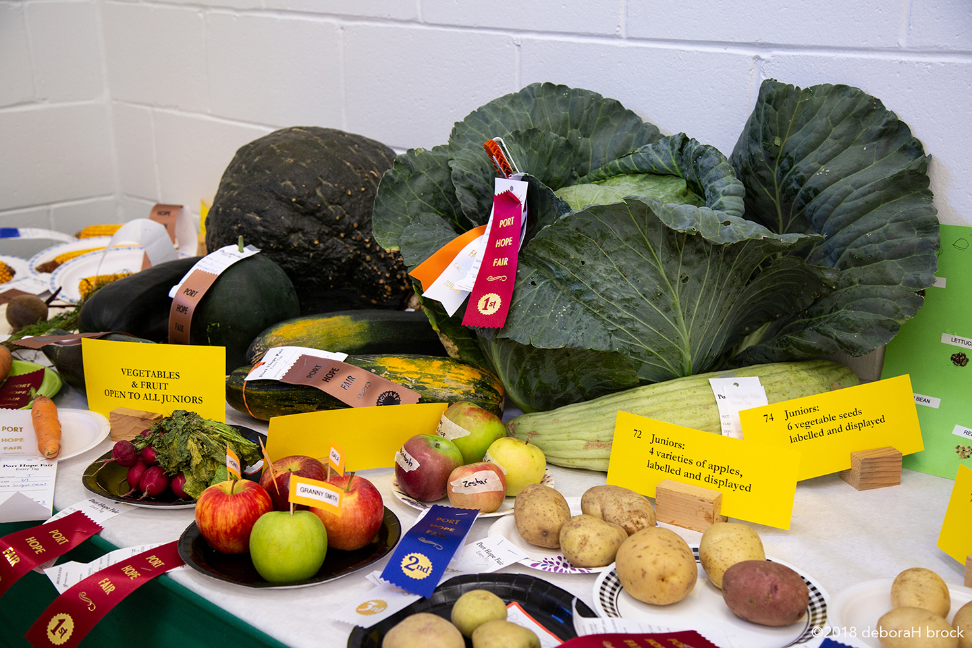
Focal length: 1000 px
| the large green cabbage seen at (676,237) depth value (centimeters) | 109.6 |
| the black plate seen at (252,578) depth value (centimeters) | 94.6 |
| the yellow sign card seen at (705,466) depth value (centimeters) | 107.5 |
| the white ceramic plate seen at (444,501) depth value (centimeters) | 110.9 |
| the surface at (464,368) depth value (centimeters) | 129.2 |
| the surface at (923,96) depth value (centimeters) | 116.9 |
